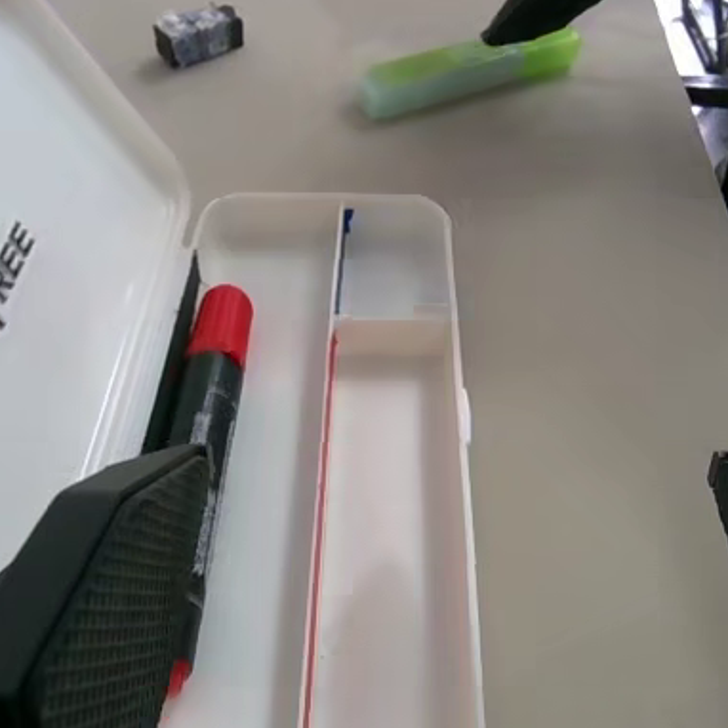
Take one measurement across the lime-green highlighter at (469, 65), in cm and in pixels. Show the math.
True size ≈ 2.2 cm
Edges: (464, 43), (476, 91)
Size in the image = √((476 - 464)² + (91 - 43)²) = 49 px
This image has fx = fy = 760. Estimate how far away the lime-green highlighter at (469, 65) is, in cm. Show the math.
Depth = focal length × true size / size in the image = 760 × 2.2 / 49 = 34.1 cm
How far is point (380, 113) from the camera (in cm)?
31.9
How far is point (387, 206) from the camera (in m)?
0.262
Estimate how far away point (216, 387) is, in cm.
20.3
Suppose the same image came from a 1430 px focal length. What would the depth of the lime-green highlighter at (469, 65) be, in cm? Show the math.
Depth = focal length × true size / size in the image = 1430 × 2.2 / 49 = 64.2 cm
